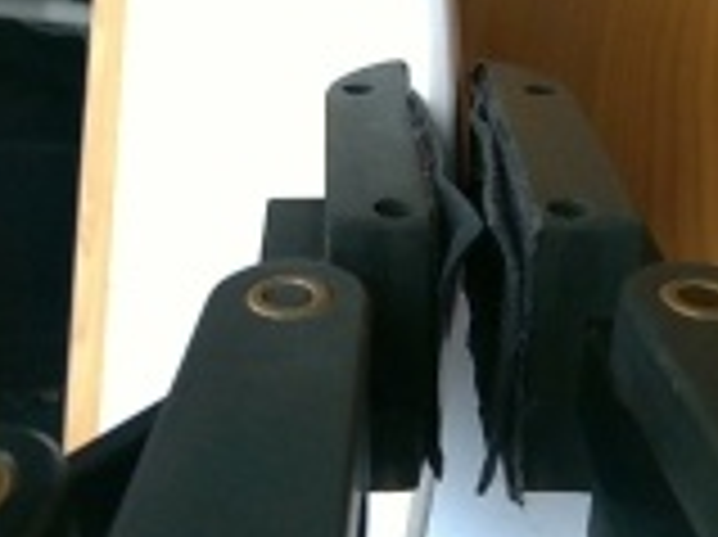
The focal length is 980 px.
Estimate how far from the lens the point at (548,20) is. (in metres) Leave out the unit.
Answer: 0.221
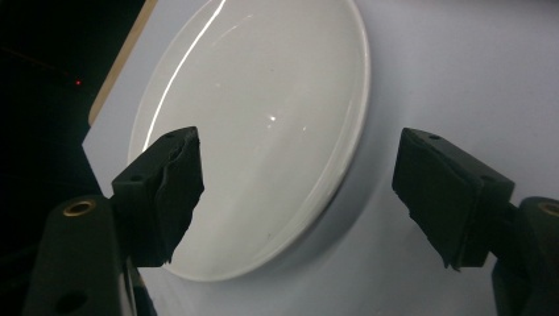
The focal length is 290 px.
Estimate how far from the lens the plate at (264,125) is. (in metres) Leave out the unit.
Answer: 0.178
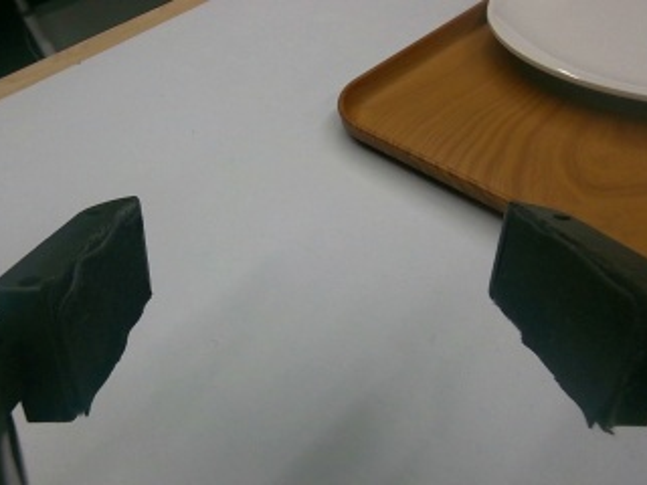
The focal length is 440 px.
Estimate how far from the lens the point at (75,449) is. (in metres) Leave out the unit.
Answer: 0.137
